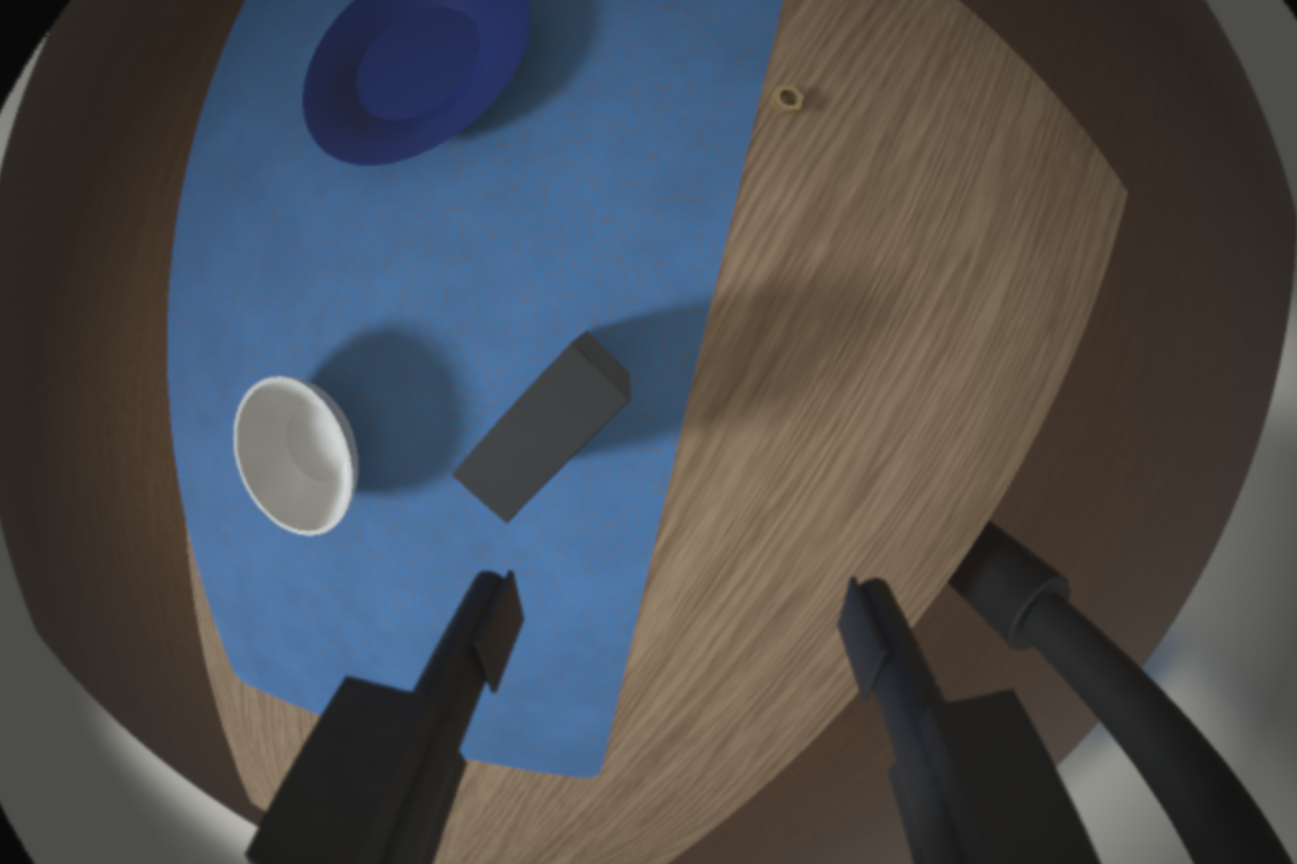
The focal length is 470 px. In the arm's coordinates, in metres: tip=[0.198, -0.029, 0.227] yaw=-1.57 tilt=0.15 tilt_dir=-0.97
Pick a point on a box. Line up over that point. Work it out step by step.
Box: pixel (545, 428)
Spot straight below the gripper: (648, 425)
Error right in the image ≈ -0.046 m
Error up in the image ≈ 0.020 m
Image right, in the arm's axes = (cos(yaw), sin(yaw)) = (cos(-1.57), sin(-1.57)) = (0.001, -1.000)
Image up, in the arm's axes = (-sin(yaw), cos(yaw)) = (1.000, 0.001)
Move = error right × image right + error up × image up = -0.046 × (0.001, -1.000) + 0.020 × (1.000, 0.001) = (0.020, 0.046) m
New position = tip + move = (0.198, -0.029) + (0.020, 0.046) = (0.218, 0.017) m
Distance to move = √(0.020² + 0.046²) = 0.050 m
Lined up before the move (within 0.02 m)? 0.050 ≥ 0.02, so no
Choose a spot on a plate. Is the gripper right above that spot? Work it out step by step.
Plate: pixel (414, 61)
Spot straight below the gripper: (648, 425)
Error right in the image ≈ -0.139 m
Error up in the image ≈ 0.230 m
Image right, in the arm's axes = (cos(yaw), sin(yaw)) = (cos(-1.57), sin(-1.57)) = (0.001, -1.000)
Image up, in the arm's axes = (-sin(yaw), cos(yaw)) = (1.000, 0.001)
Move = error right × image right + error up × image up = -0.139 × (0.001, -1.000) + 0.230 × (1.000, 0.001) = (0.230, 0.139) m
New position = tip + move = (0.198, -0.029) + (0.230, 0.139) = (0.428, 0.110) m
Distance to move = √(0.230² + 0.139²) = 0.269 m
Lined up (within 0.02 m)? 0.269 ≥ 0.02, so no
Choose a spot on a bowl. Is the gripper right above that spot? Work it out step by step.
Bowl: pixel (295, 455)
Spot straight below the gripper: (648, 425)
Error right in the image ≈ -0.239 m
Error up in the image ≈ -0.009 m
Image right, in the arm's axes = (cos(yaw), sin(yaw)) = (cos(-1.57), sin(-1.57)) = (0.001, -1.000)
Image up, in the arm's axes = (-sin(yaw), cos(yaw)) = (1.000, 0.001)
Move = error right × image right + error up × image up = -0.239 × (0.001, -1.000) + (-0.009) × (1.000, 0.001) = (-0.009, 0.239) m
New position = tip + move = (0.198, -0.029) + (-0.009, 0.239) = (0.189, 0.210) m
Distance to move = √((-0.009)² + 0.239²) = 0.239 m
Lined up (within 0.02 m)? 0.239 ≥ 0.02, so no
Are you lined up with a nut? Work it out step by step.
Nut: pixel (790, 94)
Spot straight below the gripper: (648, 425)
Error right in the image ≈ 0.080 m
Error up in the image ≈ 0.198 m
Image right, in the arm's axes = (cos(yaw), sin(yaw)) = (cos(-1.57), sin(-1.57)) = (0.001, -1.000)
Image up, in the arm's axes = (-sin(yaw), cos(yaw)) = (1.000, 0.001)
Move = error right × image right + error up × image up = 0.080 × (0.001, -1.000) + 0.198 × (1.000, 0.001) = (0.198, -0.080) m
New position = tip + move = (0.198, -0.029) + (0.198, -0.080) = (0.396, -0.109) m
Distance to move = √(0.198² + (-0.080)²) = 0.214 m
Lined up (within 0.02 m)? 0.214 ≥ 0.02, so no
